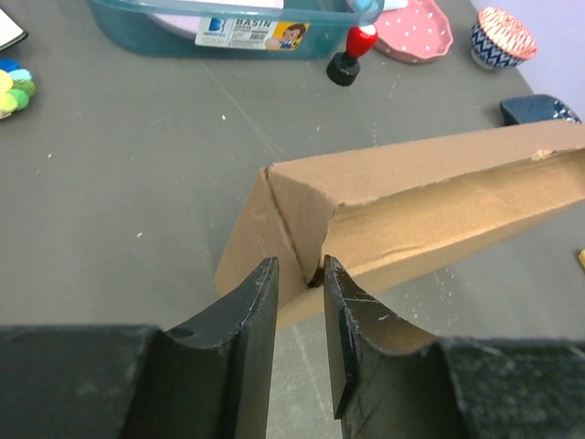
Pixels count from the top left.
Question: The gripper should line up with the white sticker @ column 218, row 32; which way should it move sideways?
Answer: left

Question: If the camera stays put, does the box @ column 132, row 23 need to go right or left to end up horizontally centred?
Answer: right

